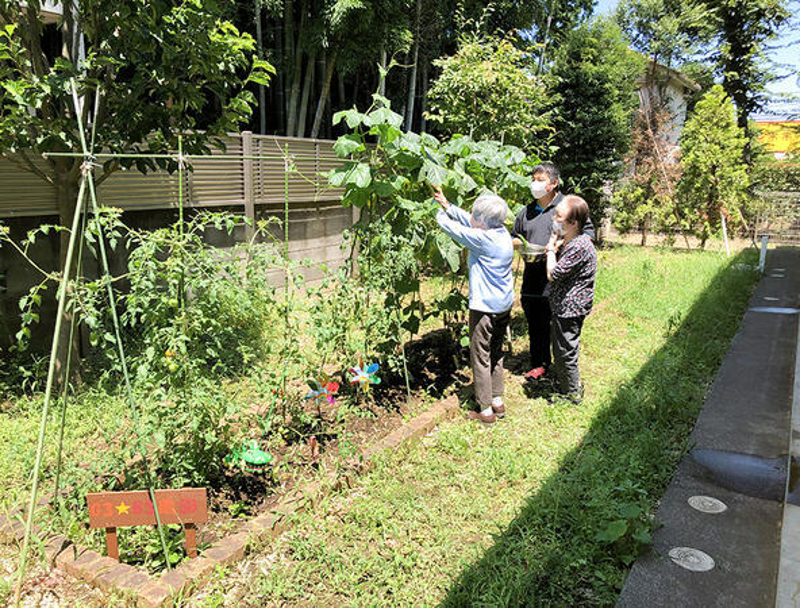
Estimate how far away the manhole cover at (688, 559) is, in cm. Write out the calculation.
Endpoints: (668, 553), (714, 565)
True size ≈ 21.0 cm
Size in the image = sqrt((714 - 668)^2 + (565 - 553)^2) = 48 px
Focal length ≈ 560 px
Distance = focal length * true size / size in the image = 560 * 21.0 / 48 = 245.0 cm
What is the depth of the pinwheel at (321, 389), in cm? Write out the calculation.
Endpoints: (307, 384), (339, 384)
True size ≈ 18.9 cm
Size in the image = 339 - 307 = 32 px
Distance = focal length * true size / size in the image = 560 * 18.9 / 32 = 330.8 cm
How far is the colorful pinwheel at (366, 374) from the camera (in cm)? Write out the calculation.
Endpoints: (349, 378), (380, 378)
True size ≈ 20.0 cm
Size in the image = 380 - 349 = 31 px
Distance = focal length * true size / size in the image = 560 * 20.0 / 31 = 361.3 cm
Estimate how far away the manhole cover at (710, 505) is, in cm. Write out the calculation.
Endpoints: (687, 500), (727, 509)
True size ≈ 20.7 cm
Size in the image = sqrt((727 - 687)^2 + (509 - 500)^2) = 41 px
Distance = focal length * true size / size in the image = 560 * 20.7 / 41 = 282.7 cm
